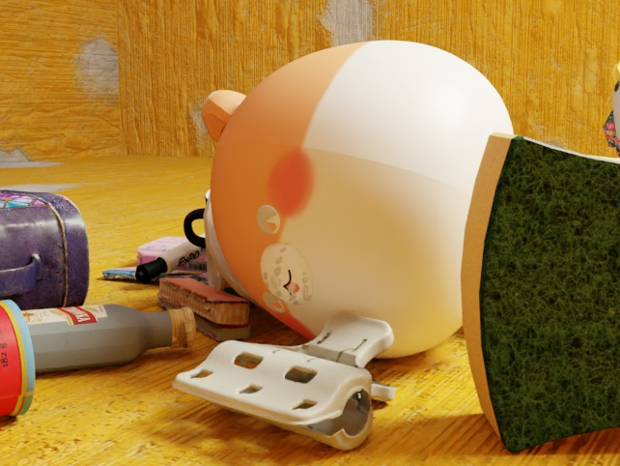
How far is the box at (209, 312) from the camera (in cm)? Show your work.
Opposite edges: (158, 291), (251, 329)
Real size ≈ 10.0 cm
Size in the image = √((251 − 158)² + (329 − 291)²) = 100 px
Focal length ≈ 890 px
Distance from the camera = focal length × real size ÷ size in the image = 890 × 10.0 ÷ 100 = 89.0 cm
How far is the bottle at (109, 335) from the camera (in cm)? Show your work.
Opposite edges: (31, 342), (194, 322)
Real size ≈ 13.8 cm
Size in the image = √((194 − 31)² + (342 − 322)²) = 164 px
Distance from the camera = focal length × real size ÷ size in the image = 890 × 13.8 ÷ 164 = 74.9 cm
